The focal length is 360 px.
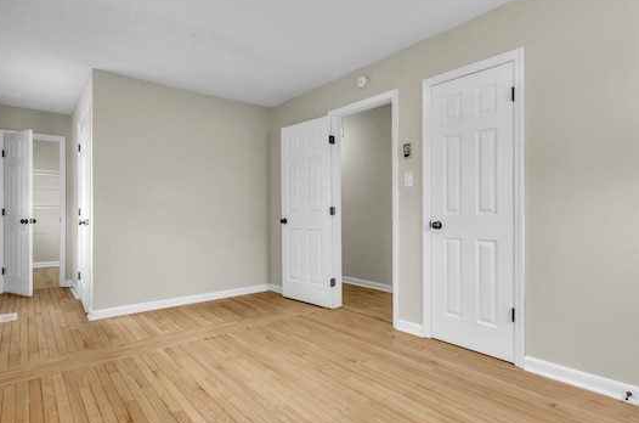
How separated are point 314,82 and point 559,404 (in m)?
3.45

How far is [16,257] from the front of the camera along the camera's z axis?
4.36 meters

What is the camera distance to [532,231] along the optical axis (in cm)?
249

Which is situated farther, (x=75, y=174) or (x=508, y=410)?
(x=75, y=174)

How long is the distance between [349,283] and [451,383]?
3.10m

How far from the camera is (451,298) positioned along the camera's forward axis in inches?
115

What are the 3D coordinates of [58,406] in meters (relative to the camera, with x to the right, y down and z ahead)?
(-1.42, 1.06, 1.85)

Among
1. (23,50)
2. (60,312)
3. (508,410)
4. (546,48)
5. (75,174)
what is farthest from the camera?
(75,174)

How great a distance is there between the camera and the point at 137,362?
8.01 feet

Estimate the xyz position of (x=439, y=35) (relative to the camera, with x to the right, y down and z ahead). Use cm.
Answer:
(94, -139, 301)

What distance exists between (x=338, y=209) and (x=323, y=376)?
199 cm

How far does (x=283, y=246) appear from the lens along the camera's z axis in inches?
177

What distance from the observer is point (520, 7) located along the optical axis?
2566mm

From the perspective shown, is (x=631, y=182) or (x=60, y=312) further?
(x=60, y=312)

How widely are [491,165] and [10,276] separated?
5611 mm

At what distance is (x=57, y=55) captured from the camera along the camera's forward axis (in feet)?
10.3

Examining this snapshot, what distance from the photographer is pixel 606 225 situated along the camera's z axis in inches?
87.4

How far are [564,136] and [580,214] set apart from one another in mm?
484

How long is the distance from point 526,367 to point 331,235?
2.07 metres

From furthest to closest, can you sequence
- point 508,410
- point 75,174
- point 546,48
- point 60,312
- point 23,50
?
1. point 75,174
2. point 60,312
3. point 23,50
4. point 546,48
5. point 508,410

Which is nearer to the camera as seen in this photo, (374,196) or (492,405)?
(492,405)

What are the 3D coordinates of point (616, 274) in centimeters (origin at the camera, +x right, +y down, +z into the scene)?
(166, 36, 218)

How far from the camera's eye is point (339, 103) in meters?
3.92
